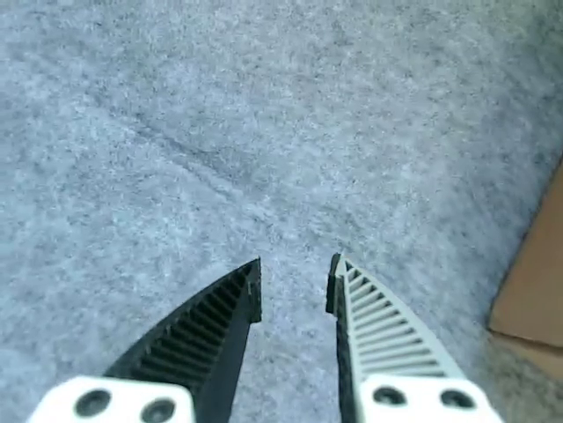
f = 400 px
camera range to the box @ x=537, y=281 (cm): 15.1
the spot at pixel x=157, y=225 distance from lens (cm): 15.5
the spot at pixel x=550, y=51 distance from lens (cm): 18.8
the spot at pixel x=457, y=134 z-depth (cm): 17.6
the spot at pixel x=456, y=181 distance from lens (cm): 17.3
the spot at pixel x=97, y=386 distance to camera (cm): 7.4
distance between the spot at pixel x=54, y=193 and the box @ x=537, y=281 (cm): 18.7
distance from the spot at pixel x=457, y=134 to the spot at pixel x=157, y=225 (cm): 13.4
